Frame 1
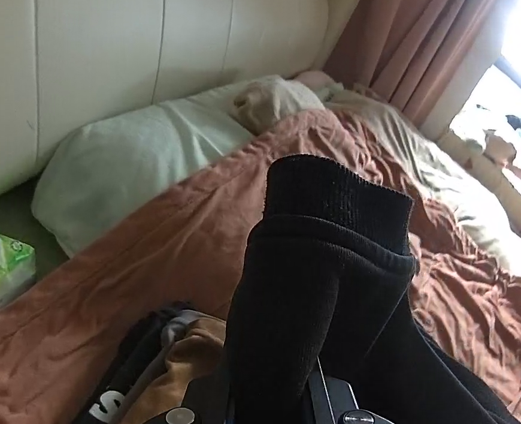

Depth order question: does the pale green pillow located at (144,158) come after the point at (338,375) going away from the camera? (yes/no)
Yes.
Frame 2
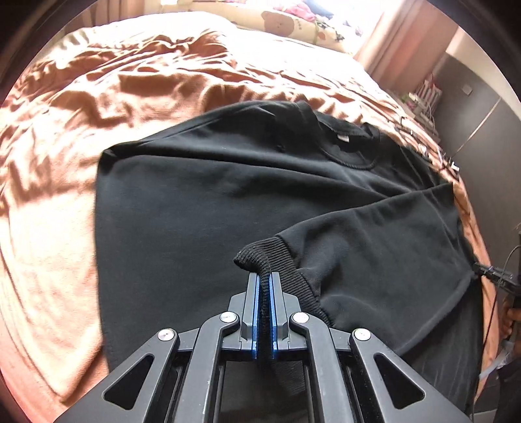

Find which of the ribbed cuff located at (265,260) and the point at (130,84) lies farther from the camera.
point at (130,84)
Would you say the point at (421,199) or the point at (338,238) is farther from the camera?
point at (421,199)
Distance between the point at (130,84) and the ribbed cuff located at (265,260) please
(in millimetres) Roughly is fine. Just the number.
313
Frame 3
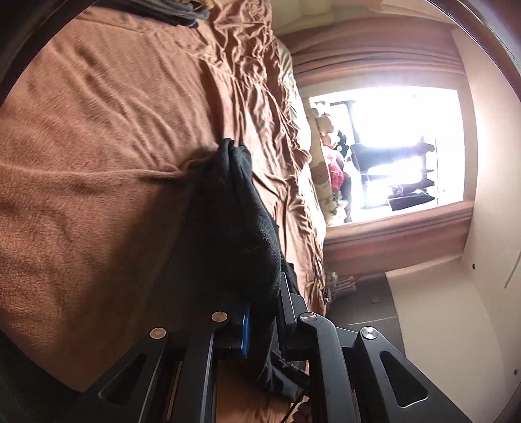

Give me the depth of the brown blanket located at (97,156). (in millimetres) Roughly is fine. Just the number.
110
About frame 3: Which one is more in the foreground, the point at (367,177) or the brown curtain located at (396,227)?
brown curtain located at (396,227)
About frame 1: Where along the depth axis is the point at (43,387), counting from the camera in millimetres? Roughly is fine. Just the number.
264
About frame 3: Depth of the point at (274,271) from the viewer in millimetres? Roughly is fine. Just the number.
102
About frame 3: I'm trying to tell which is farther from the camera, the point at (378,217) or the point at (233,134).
point at (378,217)
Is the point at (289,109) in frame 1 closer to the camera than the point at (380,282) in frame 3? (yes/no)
Yes.
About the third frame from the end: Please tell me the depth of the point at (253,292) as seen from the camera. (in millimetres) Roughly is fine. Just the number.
95
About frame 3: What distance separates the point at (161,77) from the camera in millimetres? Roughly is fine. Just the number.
183
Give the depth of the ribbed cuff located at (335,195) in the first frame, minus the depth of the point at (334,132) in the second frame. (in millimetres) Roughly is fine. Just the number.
-142
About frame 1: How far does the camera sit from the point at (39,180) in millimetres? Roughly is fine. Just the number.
415
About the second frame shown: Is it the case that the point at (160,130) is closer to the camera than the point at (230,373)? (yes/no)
No.
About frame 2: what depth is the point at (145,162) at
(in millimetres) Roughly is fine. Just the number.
161
